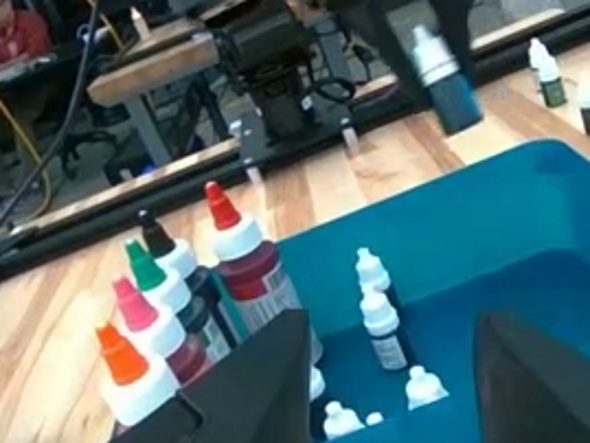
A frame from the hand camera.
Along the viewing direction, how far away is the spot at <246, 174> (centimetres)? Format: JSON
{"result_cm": 77.8}

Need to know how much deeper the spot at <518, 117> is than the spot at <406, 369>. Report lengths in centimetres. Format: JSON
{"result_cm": 25.2}

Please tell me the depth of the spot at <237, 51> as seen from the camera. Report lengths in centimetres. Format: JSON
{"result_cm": 70.7}

